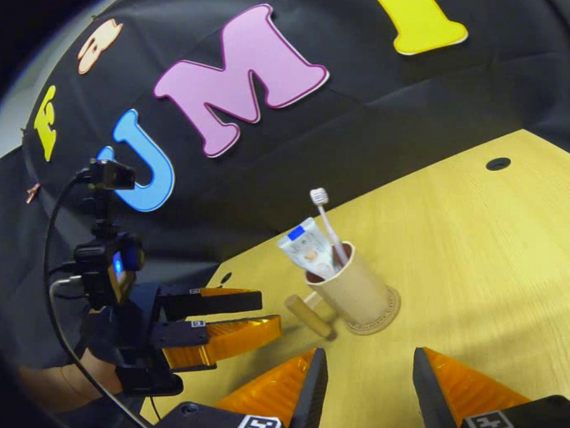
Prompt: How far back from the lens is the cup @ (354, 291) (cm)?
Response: 28.6 centimetres.

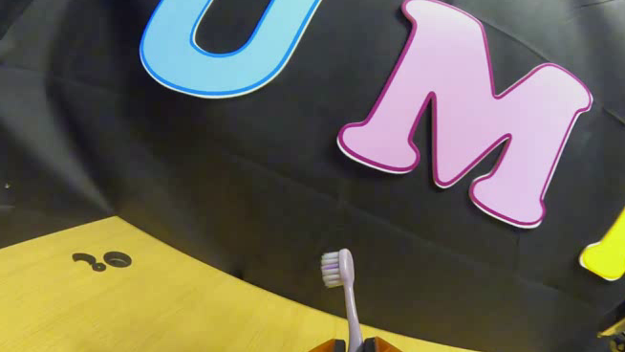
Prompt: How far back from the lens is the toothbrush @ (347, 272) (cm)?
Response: 16.4 centimetres.

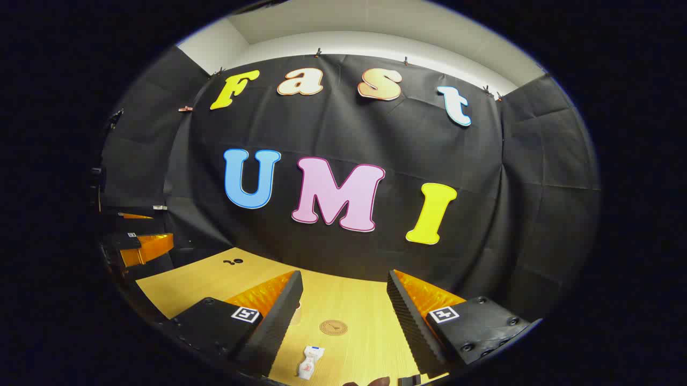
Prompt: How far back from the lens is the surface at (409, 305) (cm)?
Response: 8.3 centimetres.

